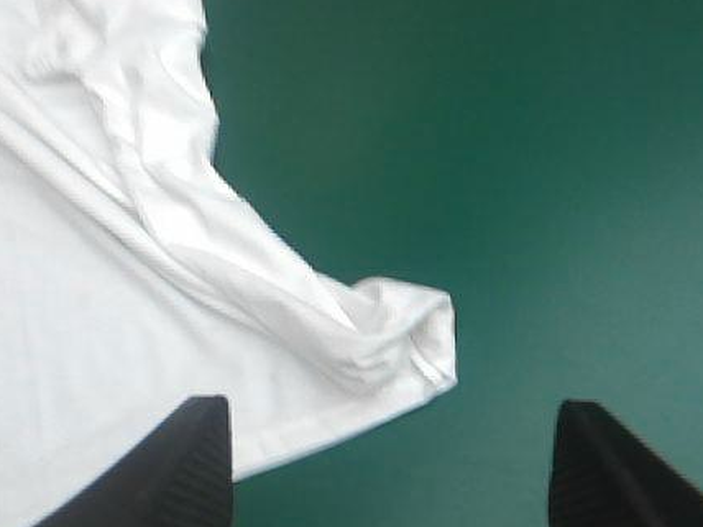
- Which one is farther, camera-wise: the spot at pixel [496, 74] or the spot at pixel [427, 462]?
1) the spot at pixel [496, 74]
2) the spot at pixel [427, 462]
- 1
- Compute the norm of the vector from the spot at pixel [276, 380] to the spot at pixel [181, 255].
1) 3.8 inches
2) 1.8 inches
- 1
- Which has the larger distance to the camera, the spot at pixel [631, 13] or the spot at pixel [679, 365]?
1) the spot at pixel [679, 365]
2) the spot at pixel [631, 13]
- 2
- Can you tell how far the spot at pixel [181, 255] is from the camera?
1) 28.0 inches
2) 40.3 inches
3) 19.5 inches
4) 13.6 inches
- 3
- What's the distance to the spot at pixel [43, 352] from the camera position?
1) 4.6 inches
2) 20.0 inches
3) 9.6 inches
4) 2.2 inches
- 2
